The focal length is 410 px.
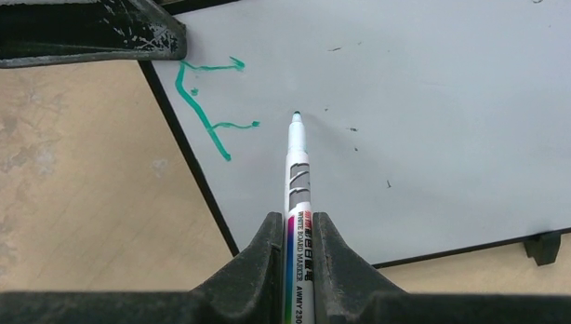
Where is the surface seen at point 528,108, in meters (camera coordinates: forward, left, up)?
(0.214, -0.133, 0.029)

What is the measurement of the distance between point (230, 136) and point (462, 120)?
128 millimetres

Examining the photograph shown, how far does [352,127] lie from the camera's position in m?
0.220

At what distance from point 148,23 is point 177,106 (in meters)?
0.050

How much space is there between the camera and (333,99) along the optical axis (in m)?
0.209

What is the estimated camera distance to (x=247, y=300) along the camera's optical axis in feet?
0.238

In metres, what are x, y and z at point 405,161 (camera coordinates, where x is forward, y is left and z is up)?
(0.236, -0.071, 0.000)

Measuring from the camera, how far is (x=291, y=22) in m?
0.182

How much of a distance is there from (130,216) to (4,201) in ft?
0.397

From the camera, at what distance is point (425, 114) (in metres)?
0.216

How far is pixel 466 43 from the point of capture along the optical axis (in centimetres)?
19.1

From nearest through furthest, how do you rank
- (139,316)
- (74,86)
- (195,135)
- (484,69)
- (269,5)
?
(139,316), (269,5), (484,69), (195,135), (74,86)

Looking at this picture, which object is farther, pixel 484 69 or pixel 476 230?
pixel 476 230

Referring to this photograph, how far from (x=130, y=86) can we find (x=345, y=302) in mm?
362

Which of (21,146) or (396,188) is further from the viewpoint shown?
(21,146)

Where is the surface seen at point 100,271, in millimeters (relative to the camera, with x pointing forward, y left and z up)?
(343, 156, -92)

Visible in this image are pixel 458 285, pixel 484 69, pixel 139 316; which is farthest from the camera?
pixel 458 285

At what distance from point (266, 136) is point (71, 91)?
25.8 centimetres

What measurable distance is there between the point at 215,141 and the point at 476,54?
0.464 feet

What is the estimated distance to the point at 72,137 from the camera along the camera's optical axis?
1.238 ft

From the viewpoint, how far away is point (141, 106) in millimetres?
377

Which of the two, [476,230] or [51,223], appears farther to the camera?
[51,223]

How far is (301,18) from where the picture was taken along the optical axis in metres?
0.180
